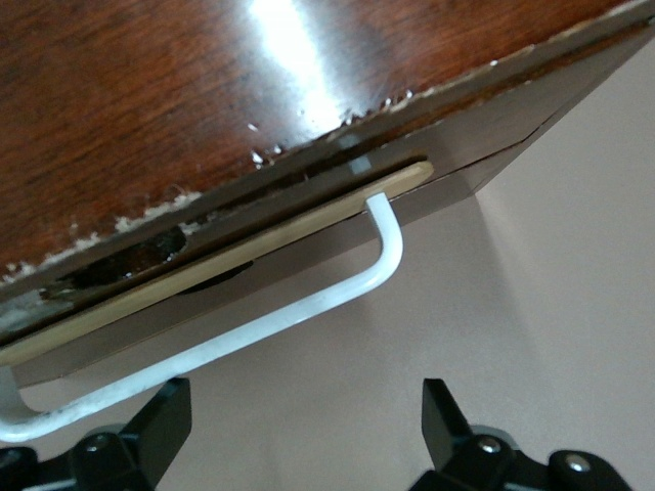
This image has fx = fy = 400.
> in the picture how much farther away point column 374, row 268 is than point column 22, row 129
Around 1.9 inches.
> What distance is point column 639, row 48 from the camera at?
Around 4.6 inches.
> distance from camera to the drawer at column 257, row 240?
Around 5.4 inches.
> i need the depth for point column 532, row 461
Around 4.2 inches.
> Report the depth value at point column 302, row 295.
Around 11.6 inches.
